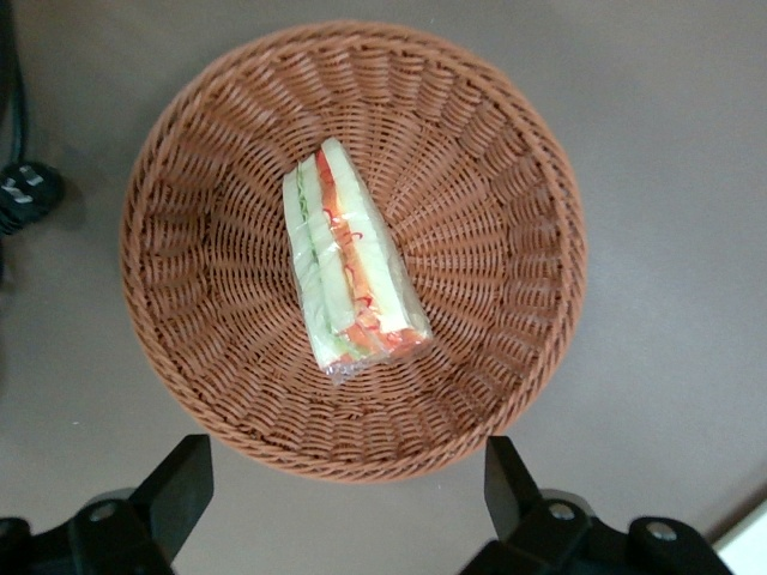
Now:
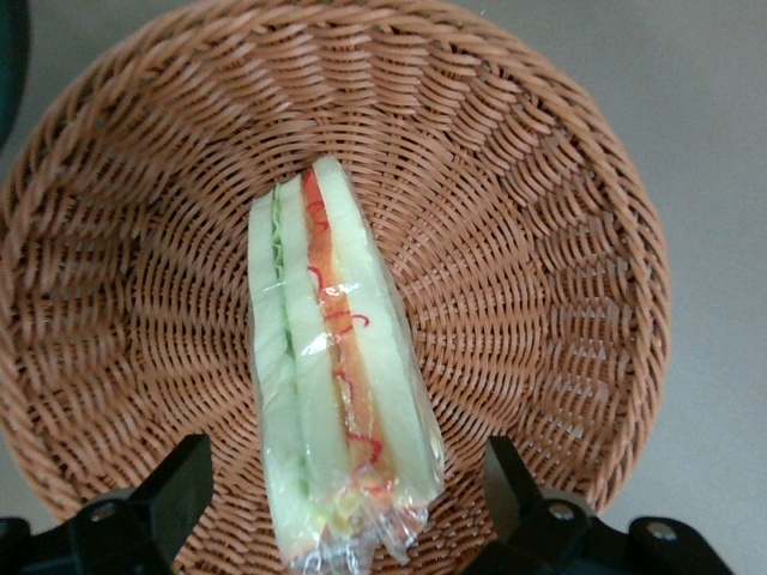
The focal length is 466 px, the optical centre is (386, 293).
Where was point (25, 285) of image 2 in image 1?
[146, 247]
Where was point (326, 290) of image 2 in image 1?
[334, 220]
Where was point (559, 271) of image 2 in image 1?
[508, 202]
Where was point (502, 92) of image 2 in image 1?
[443, 78]
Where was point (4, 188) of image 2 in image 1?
[129, 183]
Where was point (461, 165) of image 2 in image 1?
[428, 134]
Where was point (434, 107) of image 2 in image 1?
[401, 94]
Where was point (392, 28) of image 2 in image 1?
[362, 46]
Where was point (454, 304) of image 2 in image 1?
[433, 234]
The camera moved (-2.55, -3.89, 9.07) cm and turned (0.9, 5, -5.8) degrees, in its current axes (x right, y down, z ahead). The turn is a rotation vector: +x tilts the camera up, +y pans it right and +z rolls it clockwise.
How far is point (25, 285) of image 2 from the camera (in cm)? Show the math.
Match in image 1: (146, 247)
Lens distortion: small
Without the rotation = (146, 247) rotated by (-0.9, -5, 5.8) degrees = (99, 225)
Shift in x = 99 - 25 = 74 px
Pixels from centre = 99 - 386 = -287 px
Depth = (focal length * move right - pixels from centre * move ahead) / shift = (466 * (-2.55) - (-287) * 9.07) / 74 = (-1188.3 - (-2603.09)) / 74 = 1414.79 / 74 = 19.1 cm
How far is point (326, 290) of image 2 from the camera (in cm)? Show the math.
Match in image 1: (334, 220)
Lens distortion: small
Without the rotation = (334, 220) rotated by (-0.9, -5, 5.8) degrees = (300, 220)
Shift in y = 220 - 290 = -70 px
Pixels from centre = 220 - 293 = -73 px
Depth = (focal length * move down - pixels from centre * move ahead) / shift = (466 * (-3.89) - (-73) * 9.07) / (-70) = (-1812.74 - (-662.11)) / (-70) = -1150.63 / (-70) = 16.4 cm
